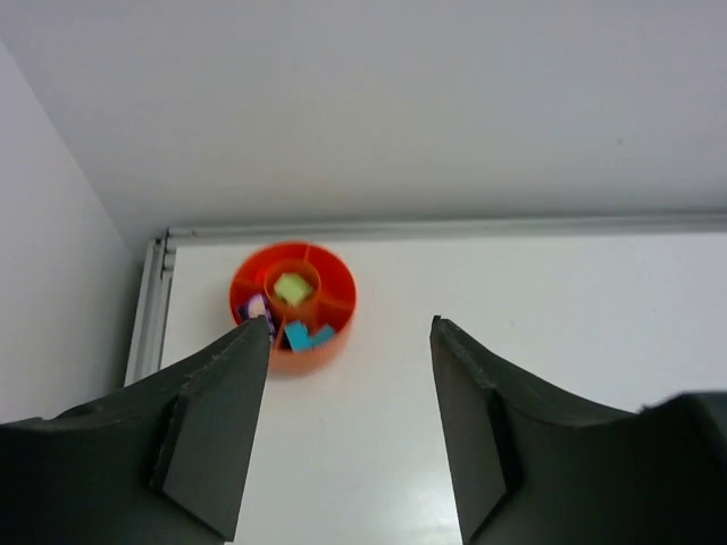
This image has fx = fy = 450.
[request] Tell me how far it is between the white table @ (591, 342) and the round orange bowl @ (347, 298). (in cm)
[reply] 36.4 centimetres
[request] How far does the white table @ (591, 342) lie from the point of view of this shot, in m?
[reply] 0.632 metres
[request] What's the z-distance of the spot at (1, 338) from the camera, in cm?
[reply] 41.1 centimetres
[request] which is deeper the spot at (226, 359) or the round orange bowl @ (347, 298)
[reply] The round orange bowl @ (347, 298)
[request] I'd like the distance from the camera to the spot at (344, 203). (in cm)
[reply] 69.3 centimetres
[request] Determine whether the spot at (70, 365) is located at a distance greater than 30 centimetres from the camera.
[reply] Yes
